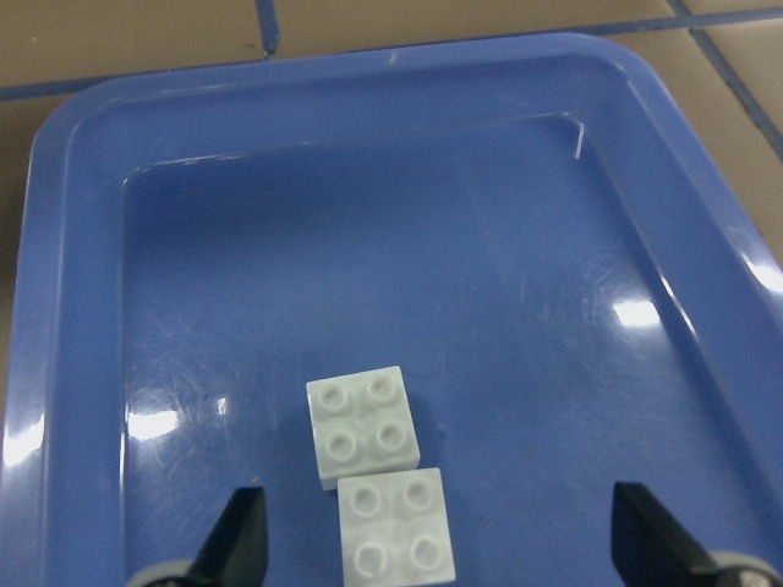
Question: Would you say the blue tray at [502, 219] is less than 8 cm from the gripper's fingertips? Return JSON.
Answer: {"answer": false}

